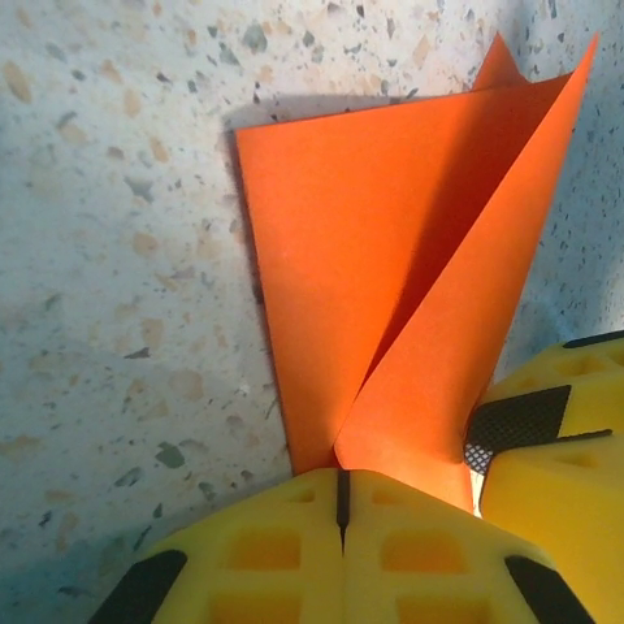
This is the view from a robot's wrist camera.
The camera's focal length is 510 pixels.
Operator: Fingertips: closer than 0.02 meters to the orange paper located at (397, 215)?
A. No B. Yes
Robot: A
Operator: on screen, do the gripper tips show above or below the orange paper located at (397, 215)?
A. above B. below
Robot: B
